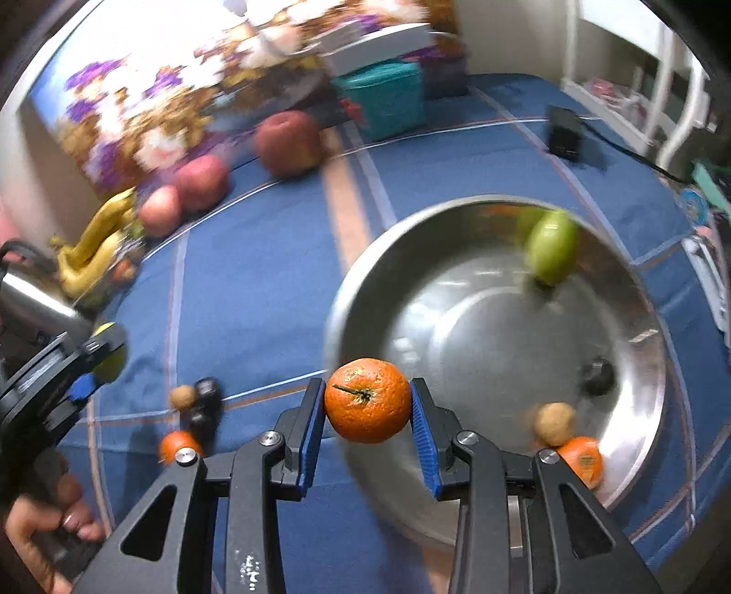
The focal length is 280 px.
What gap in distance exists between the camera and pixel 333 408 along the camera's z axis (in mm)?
105

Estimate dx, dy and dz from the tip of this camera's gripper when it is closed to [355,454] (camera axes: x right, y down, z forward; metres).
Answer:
(-0.006, 0.040, 0.009)

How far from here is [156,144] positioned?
0.831 feet

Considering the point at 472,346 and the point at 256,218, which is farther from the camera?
the point at 256,218

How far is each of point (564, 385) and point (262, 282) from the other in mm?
250

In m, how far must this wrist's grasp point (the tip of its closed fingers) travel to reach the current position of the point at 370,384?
0.03

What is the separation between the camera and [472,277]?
0.629 ft

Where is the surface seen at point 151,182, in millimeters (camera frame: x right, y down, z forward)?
(-319, -198, 295)

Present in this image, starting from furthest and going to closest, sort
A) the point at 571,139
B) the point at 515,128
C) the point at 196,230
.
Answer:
1. the point at 196,230
2. the point at 515,128
3. the point at 571,139

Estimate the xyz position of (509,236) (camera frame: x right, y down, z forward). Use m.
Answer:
(0.109, -0.058, 0.185)

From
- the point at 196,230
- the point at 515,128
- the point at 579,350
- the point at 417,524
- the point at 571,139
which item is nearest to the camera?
the point at 417,524

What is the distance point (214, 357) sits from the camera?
219 millimetres

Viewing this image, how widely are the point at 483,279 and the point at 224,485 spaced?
194mm

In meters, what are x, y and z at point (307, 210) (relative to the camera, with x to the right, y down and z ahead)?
(-0.055, -0.099, 0.252)

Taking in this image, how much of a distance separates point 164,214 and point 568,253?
0.43 m

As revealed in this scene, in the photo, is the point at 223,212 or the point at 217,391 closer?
the point at 217,391

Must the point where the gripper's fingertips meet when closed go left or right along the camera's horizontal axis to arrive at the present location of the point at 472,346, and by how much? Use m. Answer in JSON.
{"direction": "right", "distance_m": 0.071}

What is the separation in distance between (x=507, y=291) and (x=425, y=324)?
6.5 cm

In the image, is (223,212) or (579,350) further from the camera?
(223,212)

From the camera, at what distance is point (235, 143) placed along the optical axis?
29.8 centimetres

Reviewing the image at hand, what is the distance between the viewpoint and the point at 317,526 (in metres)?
0.15

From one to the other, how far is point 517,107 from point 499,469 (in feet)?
1.36

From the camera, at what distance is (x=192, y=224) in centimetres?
30.0

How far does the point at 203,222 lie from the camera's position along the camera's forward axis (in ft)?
0.96

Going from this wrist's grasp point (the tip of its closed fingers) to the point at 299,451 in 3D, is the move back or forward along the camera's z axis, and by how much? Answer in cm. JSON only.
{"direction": "back", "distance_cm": 5.7}

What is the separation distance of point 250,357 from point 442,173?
9.29 inches

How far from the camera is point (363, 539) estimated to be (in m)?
0.14
